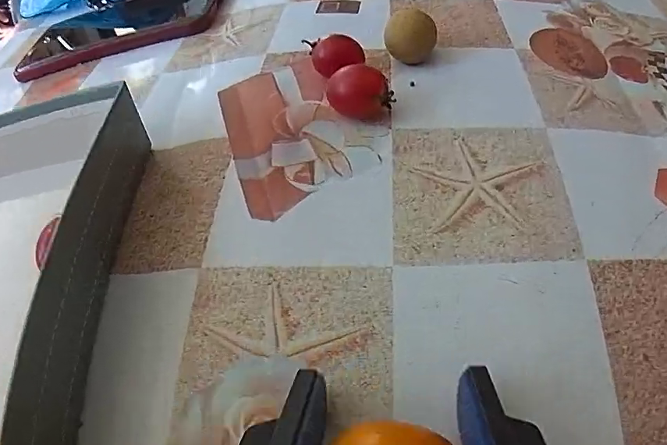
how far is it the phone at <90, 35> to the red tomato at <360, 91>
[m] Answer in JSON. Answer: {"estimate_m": 0.229}
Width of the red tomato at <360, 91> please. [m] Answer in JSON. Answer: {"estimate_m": 0.025}
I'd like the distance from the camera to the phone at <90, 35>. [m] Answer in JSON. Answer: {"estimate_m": 0.256}
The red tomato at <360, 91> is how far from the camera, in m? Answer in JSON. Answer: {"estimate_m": 0.178}
